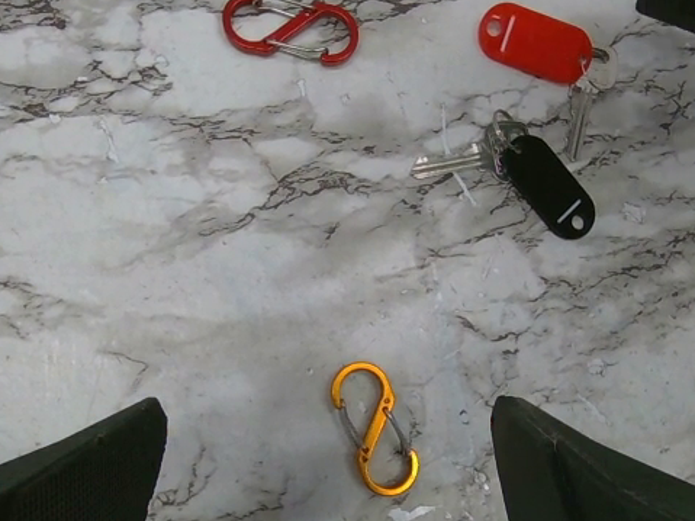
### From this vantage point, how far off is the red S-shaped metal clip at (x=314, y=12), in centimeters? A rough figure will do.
22 cm.

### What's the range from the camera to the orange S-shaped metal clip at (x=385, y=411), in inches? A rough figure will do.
8 in.

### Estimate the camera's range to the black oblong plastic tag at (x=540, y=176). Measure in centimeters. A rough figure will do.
23 cm.

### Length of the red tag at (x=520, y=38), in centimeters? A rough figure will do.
5 cm.

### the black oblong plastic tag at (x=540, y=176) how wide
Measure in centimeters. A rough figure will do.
2 cm.

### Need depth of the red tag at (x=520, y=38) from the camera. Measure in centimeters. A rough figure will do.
23 cm.

